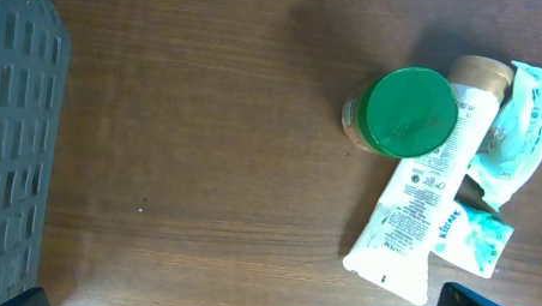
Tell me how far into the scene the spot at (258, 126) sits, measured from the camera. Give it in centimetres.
Approx. 36.5 centimetres
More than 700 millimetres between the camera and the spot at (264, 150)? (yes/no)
No
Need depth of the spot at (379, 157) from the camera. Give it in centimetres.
Approx. 37.1 centimetres
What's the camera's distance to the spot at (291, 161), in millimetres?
Approx. 368 millimetres
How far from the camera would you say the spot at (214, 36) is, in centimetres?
Approx. 35.8 centimetres
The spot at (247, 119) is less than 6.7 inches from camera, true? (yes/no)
No
